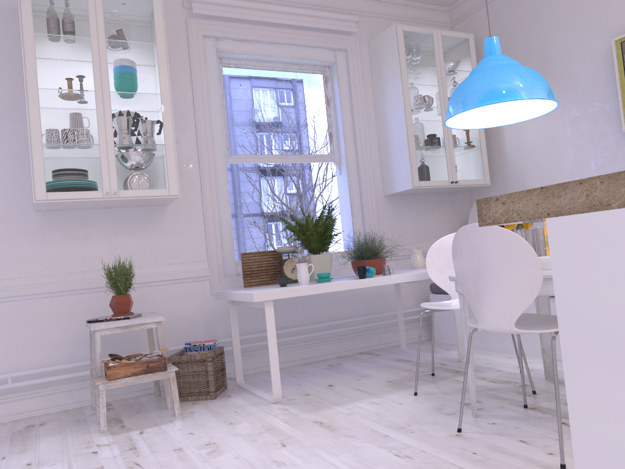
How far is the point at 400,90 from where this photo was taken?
13.9 feet

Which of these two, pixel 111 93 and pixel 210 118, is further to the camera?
pixel 210 118

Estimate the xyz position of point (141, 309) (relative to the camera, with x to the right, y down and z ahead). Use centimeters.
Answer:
(-114, 50, 361)

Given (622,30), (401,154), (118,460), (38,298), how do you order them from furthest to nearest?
1. (401,154)
2. (622,30)
3. (38,298)
4. (118,460)

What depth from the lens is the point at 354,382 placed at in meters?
3.27

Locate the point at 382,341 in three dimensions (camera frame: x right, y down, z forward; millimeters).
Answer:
(568, 865, 4396)

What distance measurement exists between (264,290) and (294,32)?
2.31 m

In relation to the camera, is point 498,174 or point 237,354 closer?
point 237,354

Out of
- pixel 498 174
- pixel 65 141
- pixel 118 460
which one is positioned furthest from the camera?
pixel 498 174

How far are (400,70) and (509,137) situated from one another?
3.62 ft

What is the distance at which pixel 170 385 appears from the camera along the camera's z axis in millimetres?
2921

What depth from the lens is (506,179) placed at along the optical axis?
4576 millimetres

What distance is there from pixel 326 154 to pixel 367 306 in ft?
4.23

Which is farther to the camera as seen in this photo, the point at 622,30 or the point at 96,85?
the point at 622,30

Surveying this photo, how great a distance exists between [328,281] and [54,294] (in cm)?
171

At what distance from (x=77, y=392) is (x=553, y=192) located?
336 cm

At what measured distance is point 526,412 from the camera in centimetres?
240

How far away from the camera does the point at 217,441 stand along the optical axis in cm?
242

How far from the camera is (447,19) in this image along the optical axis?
197 inches

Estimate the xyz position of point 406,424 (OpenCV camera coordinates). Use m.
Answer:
(0.42, 0.84, 2.39)

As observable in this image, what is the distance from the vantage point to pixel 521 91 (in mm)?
2537

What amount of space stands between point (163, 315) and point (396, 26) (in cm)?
283

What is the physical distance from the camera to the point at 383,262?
361 centimetres
